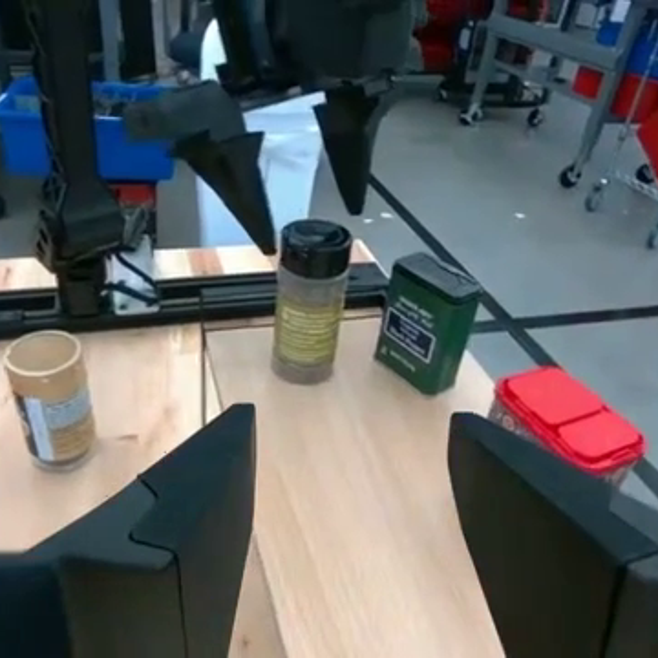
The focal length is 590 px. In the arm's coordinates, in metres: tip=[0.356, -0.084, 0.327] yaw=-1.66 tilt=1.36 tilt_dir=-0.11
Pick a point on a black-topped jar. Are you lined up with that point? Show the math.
Black-topped jar: at (317, 240)
Spot straight below the gripper: below the picture
Offset right in the picture ≈ 0.004 m
Offset up in the picture ≈ 0.253 m
Picture right, in the arm's axes = (cos(yaw), sin(yaw)) = (cos(-1.66), sin(-1.66)) = (-0.089, -0.996)
Picture up, in the arm's axes = (-sin(yaw), cos(yaw)) = (0.996, -0.089)
Move = offset right * picture right + offset up * picture up = 0.004 * (-0.089, -0.996) + 0.253 * (0.996, -0.089) = (0.252, -0.027) m
Target = tip + move = (0.356, -0.084) + (0.252, -0.027) = (0.608, -0.111) m
Length of the move = sqrt(0.252^2 + (-0.027)^2) = 0.253 m
Lined up (within 0.02 m)? 0.253 >= 0.02, so no
